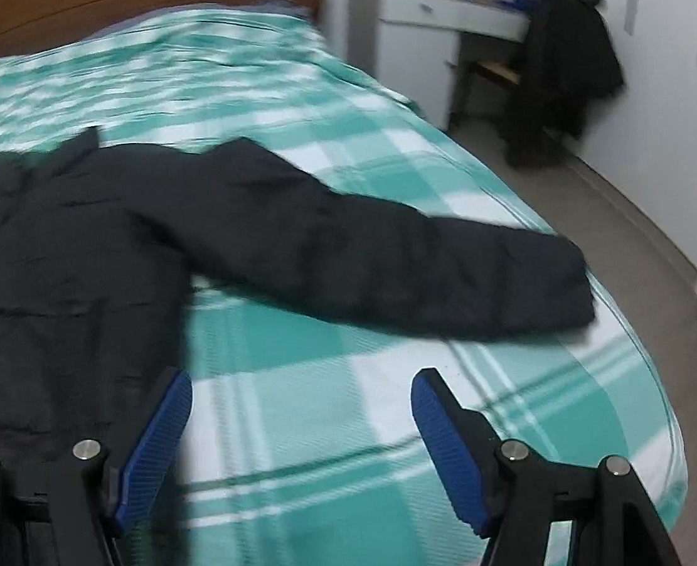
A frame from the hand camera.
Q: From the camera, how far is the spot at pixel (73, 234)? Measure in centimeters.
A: I'd estimate 32.4 cm.
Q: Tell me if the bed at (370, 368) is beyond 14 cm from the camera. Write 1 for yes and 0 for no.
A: 1
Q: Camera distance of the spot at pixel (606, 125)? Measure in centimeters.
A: The depth is 169.6 cm.
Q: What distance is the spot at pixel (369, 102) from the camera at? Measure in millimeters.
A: Roughly 698 mm.
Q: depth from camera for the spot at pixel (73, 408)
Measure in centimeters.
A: Roughly 19.8 cm from the viewpoint.
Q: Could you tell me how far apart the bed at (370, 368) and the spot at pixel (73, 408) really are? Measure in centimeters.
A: About 21.7 cm, straight-line.
